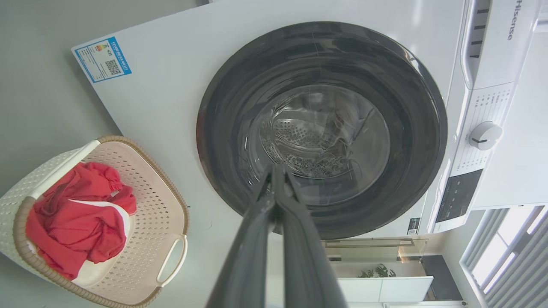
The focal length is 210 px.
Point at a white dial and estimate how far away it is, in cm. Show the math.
Pixel: (485, 136)
Endpoints: (476, 148), (493, 122)
Apparent span = sqrt((493 - 476)^2 + (148 - 122)^2) = 31 px
Physical span: about 5.5 cm
Distance from the camera = focal length * physical span / apparent span = 210 * 5.5 / 31 = 37.3 cm
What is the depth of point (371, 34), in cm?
30.9
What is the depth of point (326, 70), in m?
0.356
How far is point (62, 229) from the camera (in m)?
0.313
